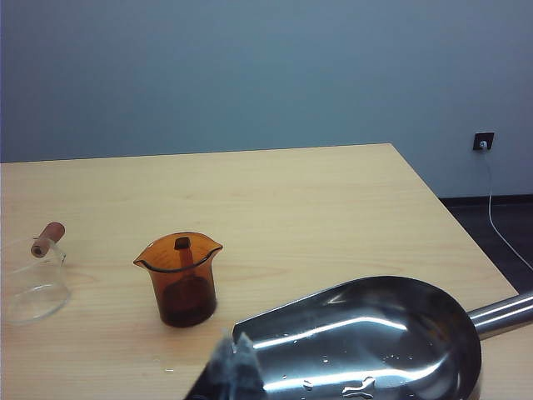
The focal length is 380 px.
> Please say if the metal scoop @ (x=380, y=337) is on the left or right of the tool.
right
> Give the along-axis distance from the fingertip plane to the metal scoop @ (x=380, y=337). Give it in mm. Digits only.
126
